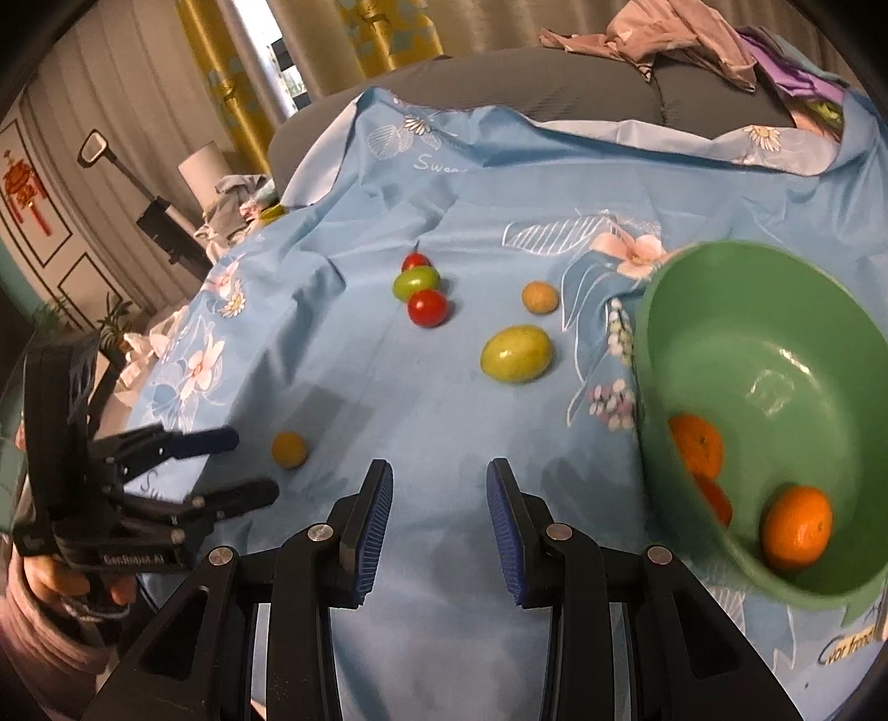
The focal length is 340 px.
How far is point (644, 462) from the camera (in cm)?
13.4
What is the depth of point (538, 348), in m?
0.20
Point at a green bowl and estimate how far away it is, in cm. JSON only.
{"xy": [716, 319], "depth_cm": 16.9}
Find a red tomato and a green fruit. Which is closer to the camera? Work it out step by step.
Red tomato: at (427, 306), depth ≈ 25.8 cm
Green fruit: at (516, 354), depth ≈ 20.2 cm
Compare the depths: 20.2 < 25.8
Closer to the camera: green fruit
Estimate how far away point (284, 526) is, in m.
0.19
